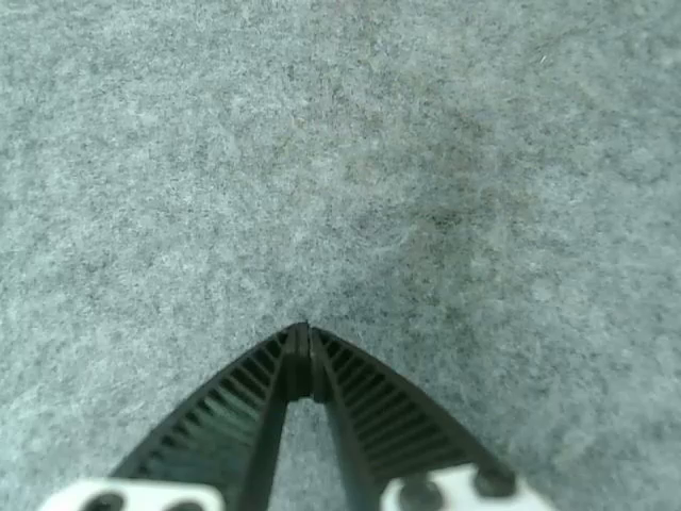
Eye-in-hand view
Pixel <482, 33> and pixel <236, 315>: which is further from the camera?
(A) pixel <236, 315>
(B) pixel <482, 33>
-> B
For this image, determine the depth of pixel <238, 227>.
(A) 16.6 centimetres
(B) 24.8 centimetres
-> A
Could you estimate how far pixel <320, 153> is from the camera?
(A) 30.3 centimetres
(B) 17.3 centimetres
-> B
